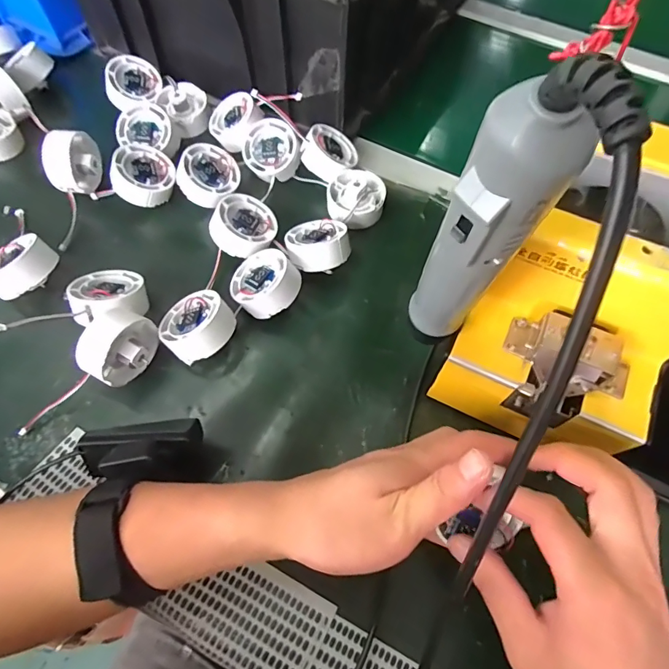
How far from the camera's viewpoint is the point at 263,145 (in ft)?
1.43

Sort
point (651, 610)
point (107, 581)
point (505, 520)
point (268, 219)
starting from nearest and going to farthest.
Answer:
point (651, 610) → point (107, 581) → point (505, 520) → point (268, 219)

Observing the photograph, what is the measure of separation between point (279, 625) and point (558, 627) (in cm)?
15.9

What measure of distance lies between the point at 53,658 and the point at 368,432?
100.3cm

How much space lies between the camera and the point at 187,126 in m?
0.47

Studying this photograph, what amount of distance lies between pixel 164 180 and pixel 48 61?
0.756 feet

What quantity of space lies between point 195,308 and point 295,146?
0.630 ft

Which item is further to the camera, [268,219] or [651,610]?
[268,219]

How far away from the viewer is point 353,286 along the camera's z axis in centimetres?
39.2

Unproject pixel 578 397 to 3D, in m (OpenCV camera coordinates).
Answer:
(0.147, 0.038, 0.264)

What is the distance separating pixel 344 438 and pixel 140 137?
0.35 meters

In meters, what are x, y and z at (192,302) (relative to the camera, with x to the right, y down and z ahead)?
(-0.113, -0.026, 0.354)

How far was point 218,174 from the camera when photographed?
41.9cm

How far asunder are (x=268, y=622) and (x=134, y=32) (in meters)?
0.58

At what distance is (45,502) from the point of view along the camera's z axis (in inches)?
10.24

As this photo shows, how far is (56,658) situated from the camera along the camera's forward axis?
2.951 feet

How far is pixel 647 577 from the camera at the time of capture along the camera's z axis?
197mm

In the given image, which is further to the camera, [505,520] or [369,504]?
[505,520]

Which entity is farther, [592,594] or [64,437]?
[64,437]

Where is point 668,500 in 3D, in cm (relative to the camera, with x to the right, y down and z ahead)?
(24.0, 12.0, 31.3)

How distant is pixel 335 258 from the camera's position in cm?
36.7

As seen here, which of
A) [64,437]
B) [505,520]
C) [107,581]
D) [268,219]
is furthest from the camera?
[268,219]

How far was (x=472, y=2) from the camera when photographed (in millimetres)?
619
